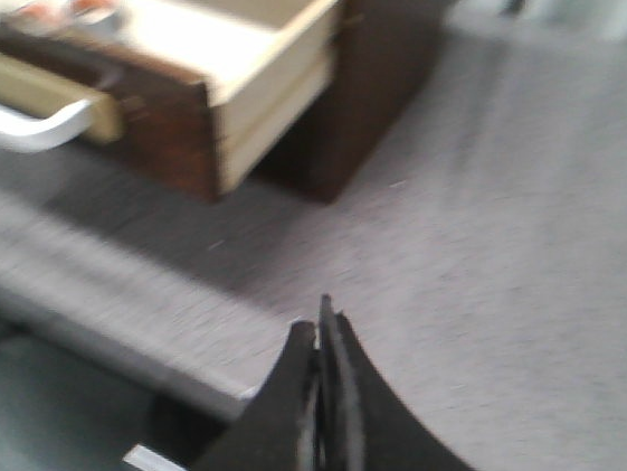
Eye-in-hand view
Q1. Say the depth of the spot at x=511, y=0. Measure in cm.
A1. 72.8 cm

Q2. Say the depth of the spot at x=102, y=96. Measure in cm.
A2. 28.2 cm

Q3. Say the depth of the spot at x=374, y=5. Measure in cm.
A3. 37.7 cm

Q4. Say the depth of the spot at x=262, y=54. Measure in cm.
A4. 30.0 cm

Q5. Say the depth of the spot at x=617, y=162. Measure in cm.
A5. 52.7 cm

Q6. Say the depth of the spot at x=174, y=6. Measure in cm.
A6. 44.8 cm

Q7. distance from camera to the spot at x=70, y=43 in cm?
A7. 26.6 cm

